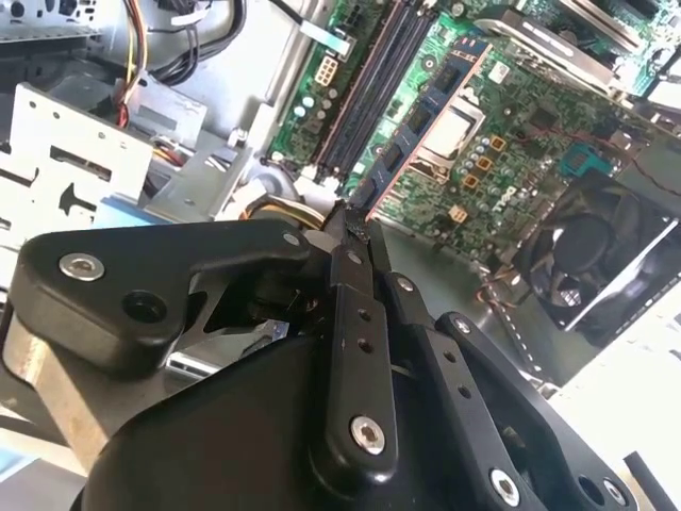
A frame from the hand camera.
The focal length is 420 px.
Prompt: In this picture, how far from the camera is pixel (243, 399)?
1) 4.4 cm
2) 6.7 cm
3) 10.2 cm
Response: 2

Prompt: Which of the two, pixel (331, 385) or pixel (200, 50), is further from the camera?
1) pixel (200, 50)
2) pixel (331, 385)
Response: 1

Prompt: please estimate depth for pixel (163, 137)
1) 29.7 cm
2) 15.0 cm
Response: 1

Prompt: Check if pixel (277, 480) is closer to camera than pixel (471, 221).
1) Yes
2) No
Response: 1

